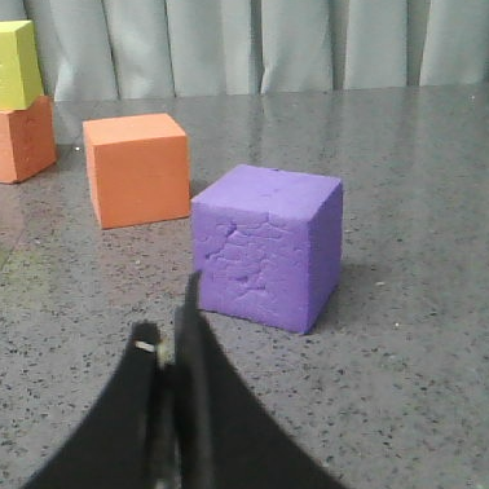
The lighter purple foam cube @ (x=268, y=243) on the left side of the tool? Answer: No.
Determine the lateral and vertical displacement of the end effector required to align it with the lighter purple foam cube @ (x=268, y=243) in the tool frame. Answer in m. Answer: right by 0.045; down by 0.051
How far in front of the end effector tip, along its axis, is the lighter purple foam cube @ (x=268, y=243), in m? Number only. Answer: 0.165
